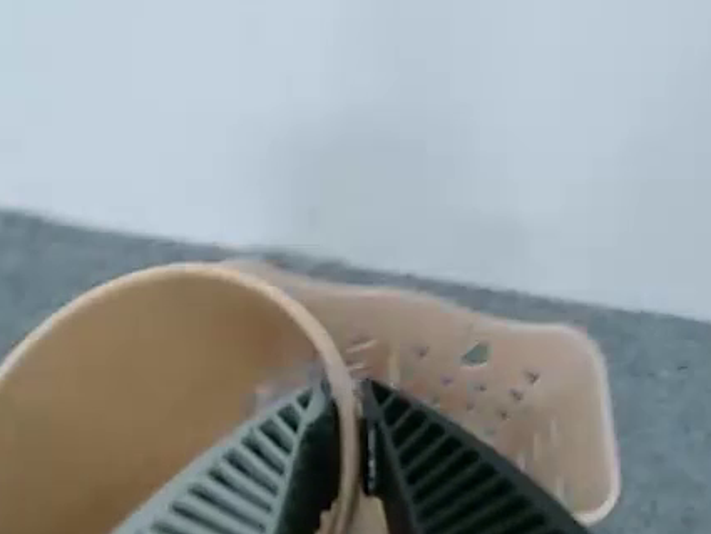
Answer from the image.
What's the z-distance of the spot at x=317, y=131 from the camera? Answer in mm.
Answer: 427 mm
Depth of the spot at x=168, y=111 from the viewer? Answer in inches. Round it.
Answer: 17 in
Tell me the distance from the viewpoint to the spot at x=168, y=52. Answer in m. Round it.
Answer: 0.40 m
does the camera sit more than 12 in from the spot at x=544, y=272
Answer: yep
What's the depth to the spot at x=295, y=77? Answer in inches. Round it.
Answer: 16 in
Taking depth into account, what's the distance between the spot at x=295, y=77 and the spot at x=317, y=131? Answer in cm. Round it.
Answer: 3 cm
